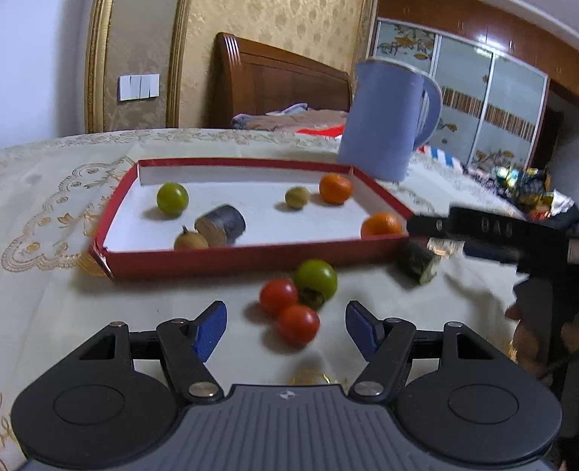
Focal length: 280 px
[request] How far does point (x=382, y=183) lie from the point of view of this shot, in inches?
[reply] 19.8
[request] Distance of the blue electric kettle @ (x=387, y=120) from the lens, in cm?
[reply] 47.2
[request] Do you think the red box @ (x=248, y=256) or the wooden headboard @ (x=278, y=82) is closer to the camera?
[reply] red box
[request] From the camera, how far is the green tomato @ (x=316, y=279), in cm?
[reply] 20.1
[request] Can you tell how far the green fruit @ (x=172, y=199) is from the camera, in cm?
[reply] 27.1
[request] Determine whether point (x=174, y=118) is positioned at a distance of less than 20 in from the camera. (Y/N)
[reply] N
